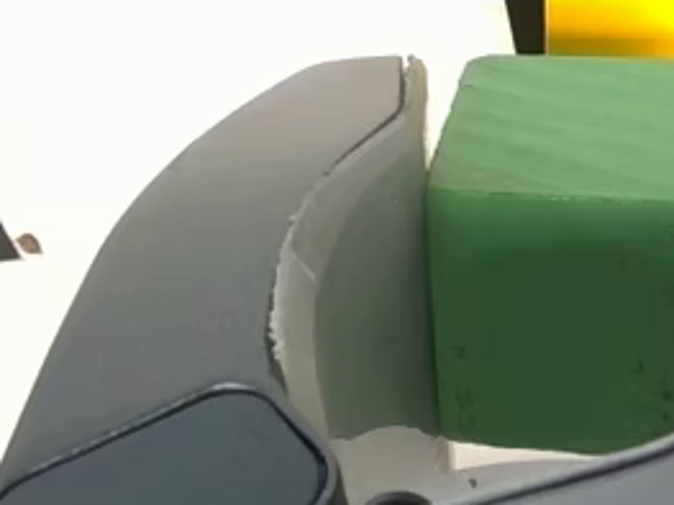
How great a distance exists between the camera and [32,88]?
0.963ft

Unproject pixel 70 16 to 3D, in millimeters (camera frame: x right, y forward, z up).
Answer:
(-73, 277, 65)

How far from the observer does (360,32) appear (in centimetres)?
26.0

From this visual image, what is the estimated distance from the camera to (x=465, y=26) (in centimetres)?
25.3

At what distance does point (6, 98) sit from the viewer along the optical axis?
0.298m

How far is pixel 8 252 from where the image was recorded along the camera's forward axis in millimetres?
332

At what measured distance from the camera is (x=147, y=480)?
0.237 feet

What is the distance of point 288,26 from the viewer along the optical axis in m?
0.264

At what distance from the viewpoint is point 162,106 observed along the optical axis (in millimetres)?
287

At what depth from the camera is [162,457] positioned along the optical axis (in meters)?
0.073
